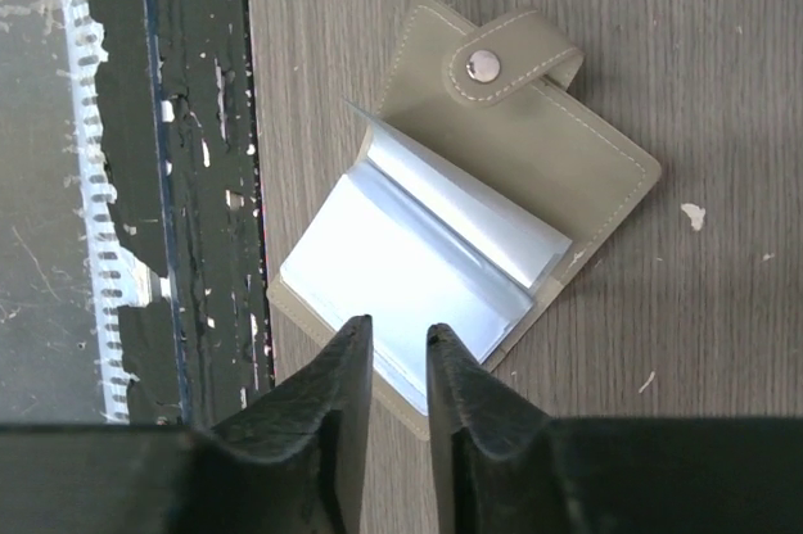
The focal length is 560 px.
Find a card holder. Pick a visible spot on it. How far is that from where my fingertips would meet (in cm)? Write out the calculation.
Where the fingertips would meet: pixel (397, 335), depth ≈ 14.9 cm
Card holder: pixel (496, 180), depth ≈ 22.3 cm
Ahead = object depth - fingertip depth = 22.3 - 14.9 = 7.4 cm
Right of the fingertips ≈ 3.8 cm
Down from the fingertips ≈ -5.3 cm
Distance = √(ahead² + right² + down²) = √(7.4² + 3.8² + (-5.3)²) = 9.9 cm
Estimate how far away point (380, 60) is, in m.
0.239
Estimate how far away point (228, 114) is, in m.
0.277
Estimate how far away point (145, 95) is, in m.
0.293
